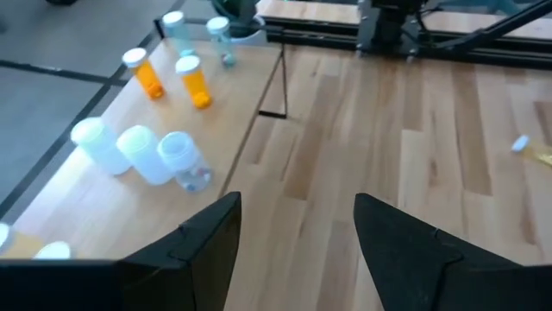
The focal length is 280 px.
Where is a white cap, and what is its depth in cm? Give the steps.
Pixel: (134, 56)
Edge pixels: (126, 65), (143, 48)
Size in pixels = √((143 − 126)² + (65 − 48)²) = 24 px
Actual size ≈ 2.8 cm
Depth = focal length × actual size ÷ size in pixels = 280 × 2.8 ÷ 24 = 32.7 cm
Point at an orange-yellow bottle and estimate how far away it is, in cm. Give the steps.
Pixel: (188, 68)
Edge pixels: (185, 56), (201, 108)
Size in pixels = √((201 − 185)² + (108 − 56)²) = 54 px
Actual size ≈ 6.4 cm
Depth = focal length × actual size ÷ size in pixels = 280 × 6.4 ÷ 54 = 33.2 cm
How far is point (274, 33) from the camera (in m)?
0.65
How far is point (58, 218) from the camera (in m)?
0.28
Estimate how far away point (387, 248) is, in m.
0.08
